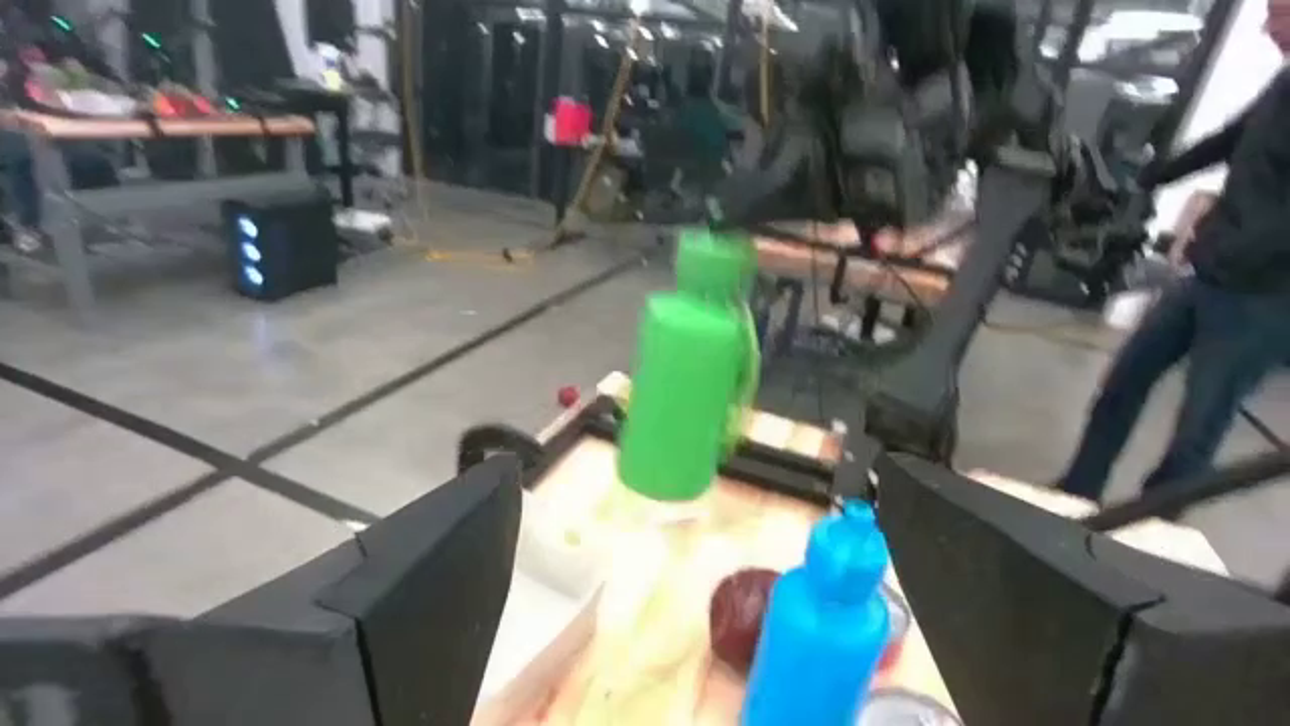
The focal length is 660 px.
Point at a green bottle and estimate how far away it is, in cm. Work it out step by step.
Position in the image: (680, 384)
Opposite edges: (674, 500), (717, 233)
Apparent span = √((717 - 674)² + (500 - 233)²) = 270 px
Physical span ≈ 18.1 cm
Depth = focal length × physical span / apparent span = 660 × 18.1 / 270 = 44.2 cm
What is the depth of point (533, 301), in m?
3.898
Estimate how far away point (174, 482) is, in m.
1.979
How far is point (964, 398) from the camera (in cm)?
316.5
